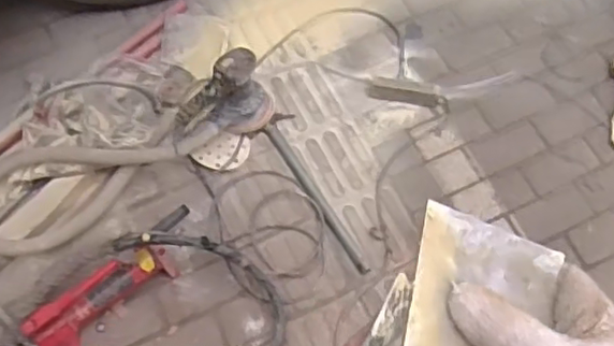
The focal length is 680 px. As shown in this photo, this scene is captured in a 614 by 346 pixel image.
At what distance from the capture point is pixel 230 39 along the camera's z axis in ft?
5.759

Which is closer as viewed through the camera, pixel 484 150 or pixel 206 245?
pixel 206 245

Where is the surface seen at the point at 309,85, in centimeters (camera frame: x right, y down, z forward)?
(0.9, -22.1, 172.4)

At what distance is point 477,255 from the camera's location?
1.115 feet

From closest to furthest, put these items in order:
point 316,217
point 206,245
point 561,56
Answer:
point 206,245 → point 316,217 → point 561,56

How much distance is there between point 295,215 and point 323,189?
0.098m

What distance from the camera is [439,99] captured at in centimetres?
166.8

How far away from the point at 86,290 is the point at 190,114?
1.406 ft

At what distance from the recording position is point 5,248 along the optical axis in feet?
4.859

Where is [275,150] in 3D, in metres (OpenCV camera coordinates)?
(-0.074, -0.053, 1.633)

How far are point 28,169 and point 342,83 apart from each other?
765 mm

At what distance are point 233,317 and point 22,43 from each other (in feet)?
3.144

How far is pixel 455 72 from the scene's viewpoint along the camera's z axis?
1.756 meters

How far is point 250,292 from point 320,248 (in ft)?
0.585

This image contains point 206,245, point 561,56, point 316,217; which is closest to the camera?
point 206,245

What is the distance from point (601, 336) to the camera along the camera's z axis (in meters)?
0.304

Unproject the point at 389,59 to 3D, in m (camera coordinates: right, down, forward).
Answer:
(0.214, -0.292, 1.747)

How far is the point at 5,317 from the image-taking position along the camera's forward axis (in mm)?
1403

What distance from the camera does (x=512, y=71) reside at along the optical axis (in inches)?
67.98

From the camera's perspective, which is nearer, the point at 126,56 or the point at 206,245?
the point at 206,245

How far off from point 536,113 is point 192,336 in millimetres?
974

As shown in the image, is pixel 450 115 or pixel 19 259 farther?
pixel 450 115

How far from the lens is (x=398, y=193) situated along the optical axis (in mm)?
1586
